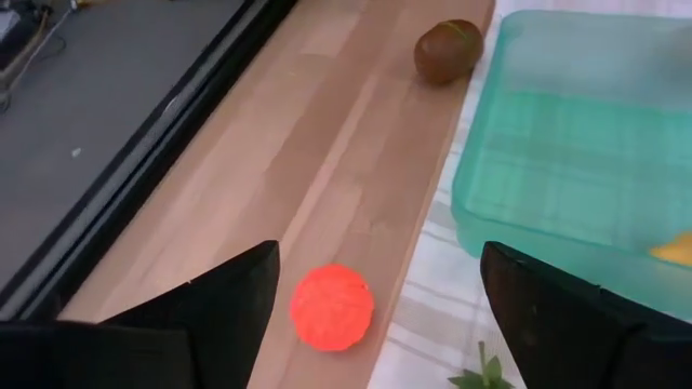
Query: If the photo is cropped starting at the lower edge, would the orange ribbed toy pumpkin be removed before the brown kiwi?
Result: yes
Query: Suppose the orange ribbed toy pumpkin and the brown kiwi swapped spots. In the image, which side of the brown kiwi would the orange ribbed toy pumpkin then be on: left or right?
Result: right
Query: To start with the leftmost of the two items in the image, which should the arm pick up, the brown kiwi or the orange ribbed toy pumpkin?
Result: the orange ribbed toy pumpkin
